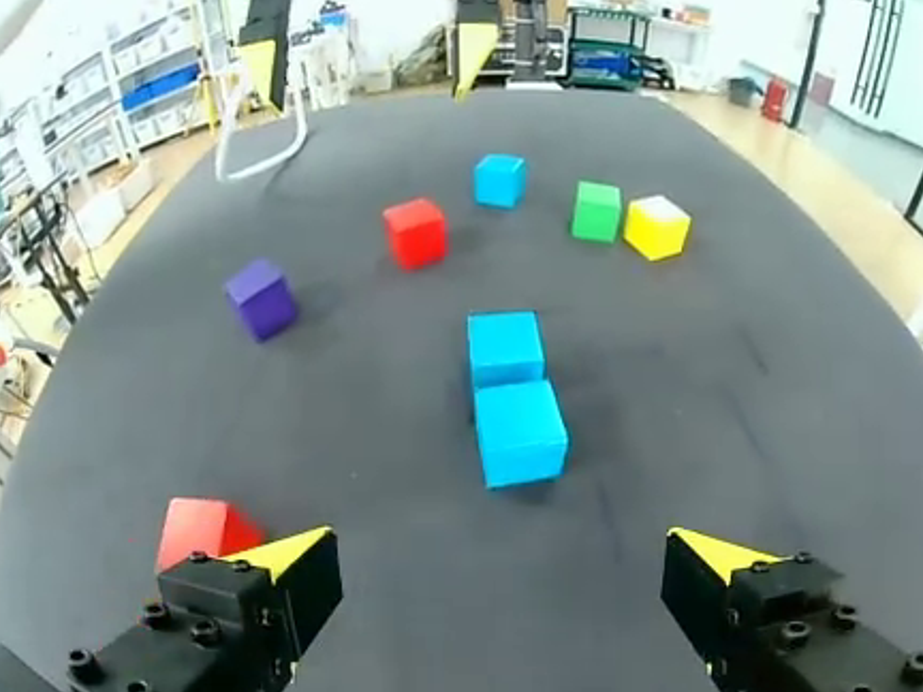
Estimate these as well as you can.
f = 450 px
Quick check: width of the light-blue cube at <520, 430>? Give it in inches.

1.2 inches

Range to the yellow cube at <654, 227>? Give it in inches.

10.7 inches

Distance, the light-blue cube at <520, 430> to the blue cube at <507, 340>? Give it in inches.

1.8 inches

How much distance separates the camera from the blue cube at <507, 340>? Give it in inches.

7.6 inches

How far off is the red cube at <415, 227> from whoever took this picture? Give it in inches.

10.0 inches

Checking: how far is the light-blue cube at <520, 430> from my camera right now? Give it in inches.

6.5 inches

